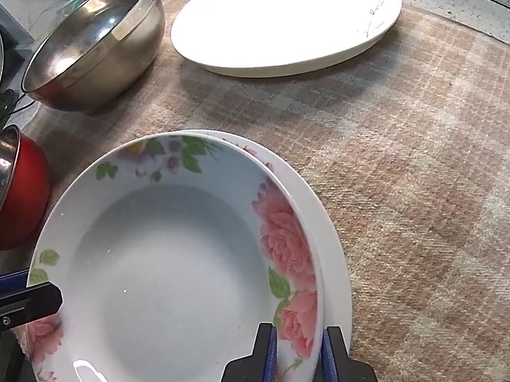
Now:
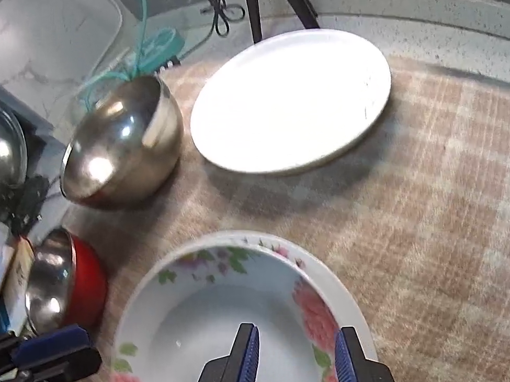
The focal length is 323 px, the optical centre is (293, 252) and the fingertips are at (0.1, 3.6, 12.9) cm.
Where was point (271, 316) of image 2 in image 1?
[222, 230]
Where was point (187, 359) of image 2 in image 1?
[116, 273]
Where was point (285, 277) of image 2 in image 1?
[248, 179]
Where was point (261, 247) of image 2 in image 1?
[224, 142]
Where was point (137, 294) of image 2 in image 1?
[69, 192]
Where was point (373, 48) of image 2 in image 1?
out of view
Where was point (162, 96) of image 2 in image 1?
out of view
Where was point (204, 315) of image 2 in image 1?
[143, 222]
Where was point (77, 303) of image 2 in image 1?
[13, 208]
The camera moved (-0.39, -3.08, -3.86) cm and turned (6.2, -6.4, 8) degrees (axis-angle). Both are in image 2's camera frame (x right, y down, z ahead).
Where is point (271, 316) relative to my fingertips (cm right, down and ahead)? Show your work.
In image 1: (222, 230)
Lens distortion: small
Without the rotation = (222, 230) rotated by (-6.2, 6.4, -8) degrees = (259, 272)
Parallax in y = 272 − 316 = -44 px
Pixels from centre = 272 − 252 = 20 px
Depth = (focal length × move down − pixels from centre × move ahead) / parallax = (323 × (-3.08) − 20 × (-3.86)) / (-44) = (-994.84 − (-77.2)) / (-44) = -917.64 / (-44) = 20.9 cm
Right of the camera = (x − centre x) × depth / focal length = (271 − 293) × 20.9 / 323 = -1.4 cm
Down from the camera = (y − centre y) × depth / focal length = (316 − 252) × 20.9 / 323 = 4.1 cm
Offset = (right, down, depth) − fingertips = (-1.4, 4.1, 20.9) − (0.1, 3.6, 12.9) = (-1.5, 0.5, 8.0) cm
Between the fingers? no
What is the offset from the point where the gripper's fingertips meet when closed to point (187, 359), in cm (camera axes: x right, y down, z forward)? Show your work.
In image 1: (116, 273)
Lens distortion: too large to triangulate
Depth ≈ 21.4 cm
Right of the camera ≈ -7.6 cm
Down from the camera ≈ 7.7 cm
Offset = (right, down, depth) − fingertips = (-7.6, 7.7, 21.4) − (0.1, 3.6, 12.9) = (-7.7, 4.1, 8.5) cm
Between the fingers? no
